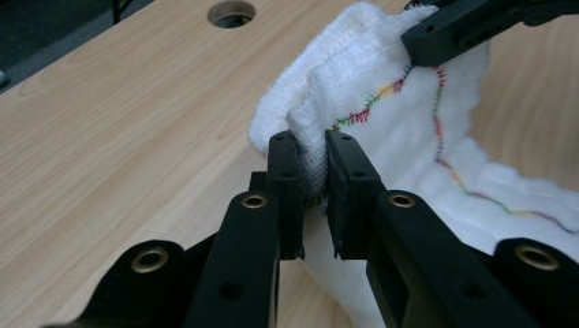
If I'm looking through this camera, how far away is the towel at pixel [354, 88]? A rough figure will do. Reply in plain English. -> Its depth is about 12 centimetres.
How far do you reckon the towel at pixel [354, 88] is from pixel [178, 179]? A rough figure will do. Reply in plain English. -> Around 14 centimetres, point to point.
For this photo, is pixel [43, 166] or pixel [26, 81] closer to the camera? Reply in plain English. -> The nearer one is pixel [43, 166].
Estimate the distance between the camera and pixel [77, 130]. A rough figure will do. Reply in plain English. -> It's about 23 centimetres away.
in the picture how much farther away pixel [545, 67] is than pixel [178, 179]
A rough figure will do. Reply in plain English. -> About 6 centimetres further away.
